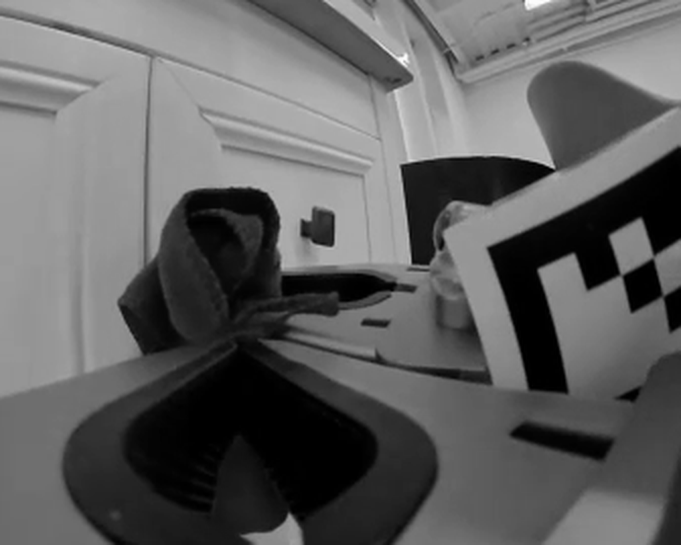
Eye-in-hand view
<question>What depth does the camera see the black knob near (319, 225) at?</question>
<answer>9.5 in from the camera.</answer>
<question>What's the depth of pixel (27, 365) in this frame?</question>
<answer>3.7 in from the camera.</answer>
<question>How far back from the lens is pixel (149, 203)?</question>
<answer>It's roughly 5.4 in from the lens.</answer>
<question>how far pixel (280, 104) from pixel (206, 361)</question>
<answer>Best guess: 8.2 in.</answer>
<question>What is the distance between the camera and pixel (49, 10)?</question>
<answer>Approximately 2.8 in.</answer>
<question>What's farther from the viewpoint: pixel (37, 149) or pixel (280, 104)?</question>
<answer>Pixel (280, 104) is farther.</answer>
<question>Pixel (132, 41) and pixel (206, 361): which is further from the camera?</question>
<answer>Pixel (132, 41), by depth.</answer>
